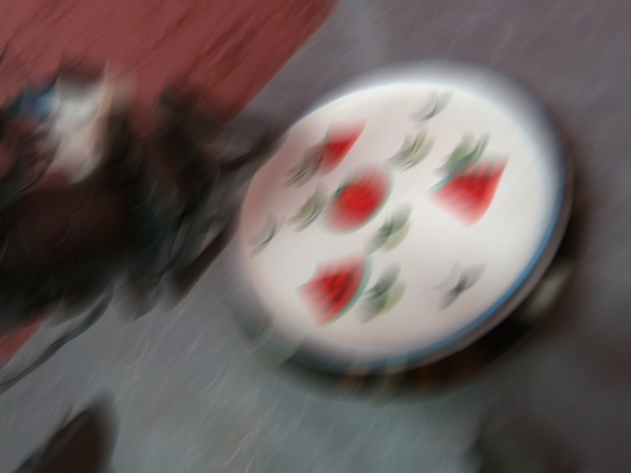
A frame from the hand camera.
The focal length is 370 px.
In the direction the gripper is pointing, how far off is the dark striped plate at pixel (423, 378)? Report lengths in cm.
~7.0 cm.
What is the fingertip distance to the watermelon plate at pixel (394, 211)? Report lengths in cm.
~17.3 cm.
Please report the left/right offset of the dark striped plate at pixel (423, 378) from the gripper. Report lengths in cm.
6.7 cm to the right.
